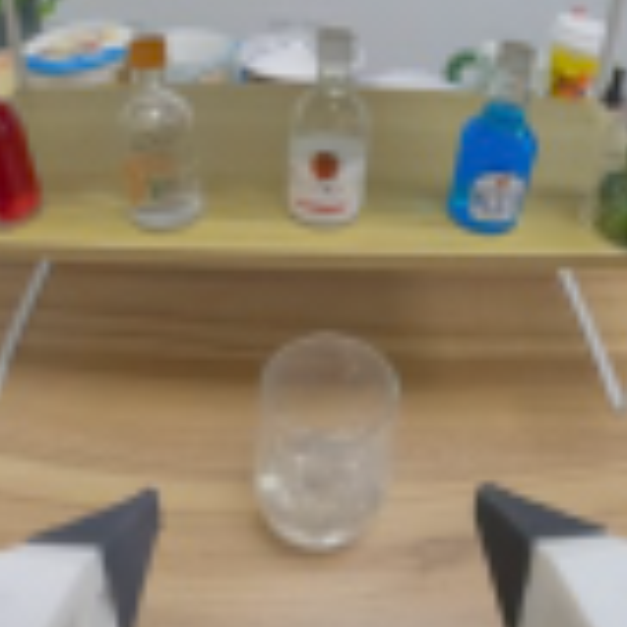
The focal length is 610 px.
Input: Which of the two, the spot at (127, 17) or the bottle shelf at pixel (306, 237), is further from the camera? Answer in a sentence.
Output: My answer is the spot at (127, 17).
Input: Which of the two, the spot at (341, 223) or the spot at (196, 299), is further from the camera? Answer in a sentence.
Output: My answer is the spot at (196, 299).
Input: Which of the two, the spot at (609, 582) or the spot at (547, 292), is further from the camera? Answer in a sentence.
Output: My answer is the spot at (547, 292).
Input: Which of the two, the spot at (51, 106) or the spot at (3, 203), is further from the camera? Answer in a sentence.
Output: My answer is the spot at (51, 106).
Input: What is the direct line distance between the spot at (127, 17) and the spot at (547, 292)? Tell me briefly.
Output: Around 1.909 m, point to point.
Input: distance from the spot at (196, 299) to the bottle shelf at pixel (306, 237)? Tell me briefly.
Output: ~0.212 m
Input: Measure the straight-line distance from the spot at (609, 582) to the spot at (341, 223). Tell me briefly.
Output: Looks like 0.245 m.
